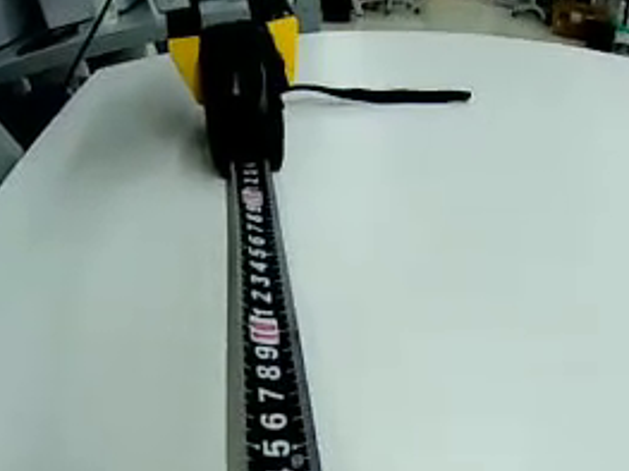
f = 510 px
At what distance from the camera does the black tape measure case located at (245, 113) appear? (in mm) The black tape measure case located at (245, 113) sits about 286 mm away.
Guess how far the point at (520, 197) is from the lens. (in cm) I'd say 27.6 cm.
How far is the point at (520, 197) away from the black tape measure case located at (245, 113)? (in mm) The distance is about 163 mm.
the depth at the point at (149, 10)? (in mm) About 1109 mm from the camera.
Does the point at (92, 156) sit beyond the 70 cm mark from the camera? No.
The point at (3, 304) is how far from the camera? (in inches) Somewhere near 8.6 in.
